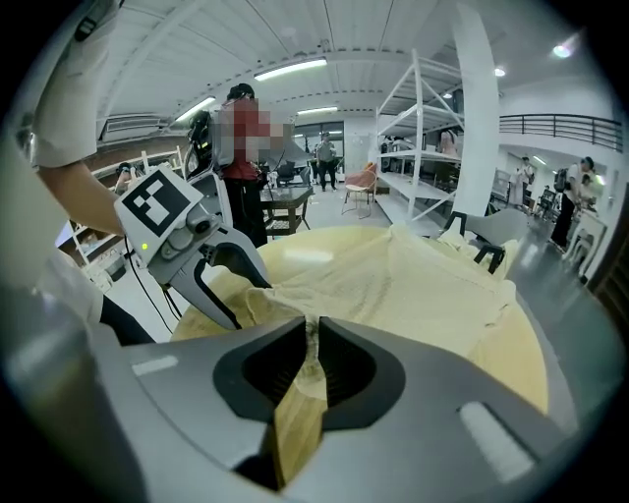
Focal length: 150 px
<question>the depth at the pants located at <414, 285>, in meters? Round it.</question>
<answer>Roughly 0.21 m</answer>
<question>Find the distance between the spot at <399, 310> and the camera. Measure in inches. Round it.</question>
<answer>Roughly 7 in</answer>
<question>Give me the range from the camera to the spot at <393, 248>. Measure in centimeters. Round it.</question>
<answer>Roughly 30 cm</answer>
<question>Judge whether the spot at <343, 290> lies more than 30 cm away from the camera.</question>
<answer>No</answer>
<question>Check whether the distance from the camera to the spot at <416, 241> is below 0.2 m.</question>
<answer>No</answer>
